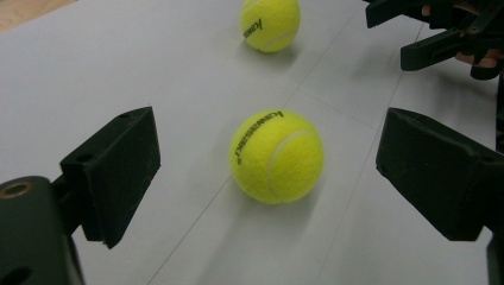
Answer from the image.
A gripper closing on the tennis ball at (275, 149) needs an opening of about 6cm.
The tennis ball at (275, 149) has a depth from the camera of 16cm.
